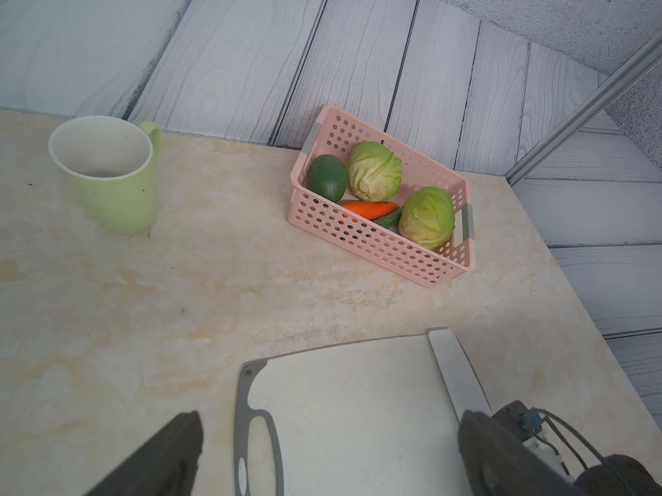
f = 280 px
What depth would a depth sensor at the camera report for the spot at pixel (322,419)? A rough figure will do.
30 centimetres
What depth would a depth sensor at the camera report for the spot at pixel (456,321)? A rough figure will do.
45 centimetres
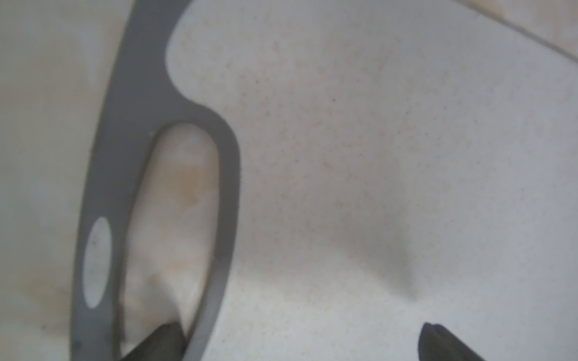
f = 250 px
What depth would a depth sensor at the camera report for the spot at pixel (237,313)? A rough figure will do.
9 centimetres
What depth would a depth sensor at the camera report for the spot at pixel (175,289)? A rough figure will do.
9 centimetres
